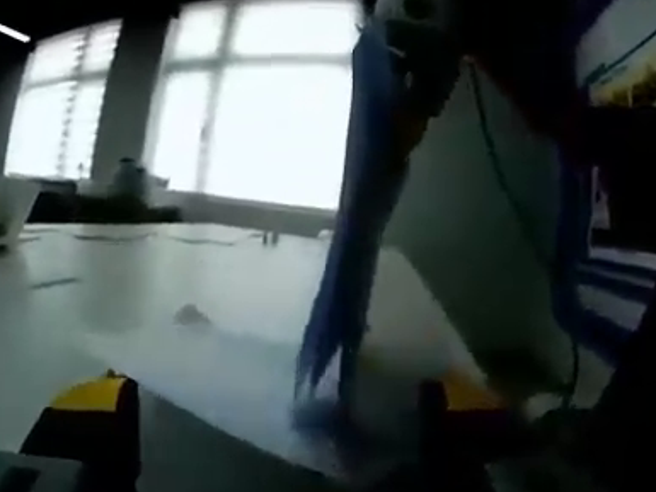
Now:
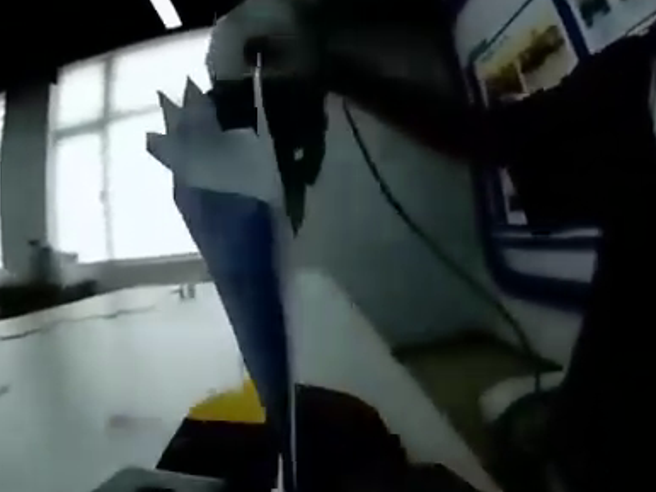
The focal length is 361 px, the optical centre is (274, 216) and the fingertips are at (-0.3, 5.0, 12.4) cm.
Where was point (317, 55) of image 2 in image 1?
[460, 27]
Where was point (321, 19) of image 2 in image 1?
[462, 0]
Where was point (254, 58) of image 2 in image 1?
[410, 12]
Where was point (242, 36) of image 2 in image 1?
out of view
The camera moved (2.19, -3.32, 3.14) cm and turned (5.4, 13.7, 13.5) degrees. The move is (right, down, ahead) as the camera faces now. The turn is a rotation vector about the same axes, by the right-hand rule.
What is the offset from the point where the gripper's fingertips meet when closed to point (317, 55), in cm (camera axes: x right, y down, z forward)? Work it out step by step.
Match in image 1: (460, 27)
Lens distortion: too large to triangulate
Estimated depth ≈ 22.1 cm
Right of the camera ≈ 2.9 cm
Down from the camera ≈ -10.7 cm
From the fingertips = (right, down, depth) − fingertips = (2.9, -10.7, 22.1) − (-0.3, 5.0, 12.4) = (3.2, -15.7, 9.7) cm
Between the fingers? no
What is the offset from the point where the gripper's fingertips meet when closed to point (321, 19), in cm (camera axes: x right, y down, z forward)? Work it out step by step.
Match in image 1: (462, 0)
Lens distortion: too large to triangulate
Estimated depth ≈ 21.0 cm
Right of the camera ≈ 3.1 cm
Down from the camera ≈ -12.9 cm
From the fingertips = (right, down, depth) − fingertips = (3.1, -12.9, 21.0) − (-0.3, 5.0, 12.4) = (3.4, -17.9, 8.6) cm
Between the fingers? no
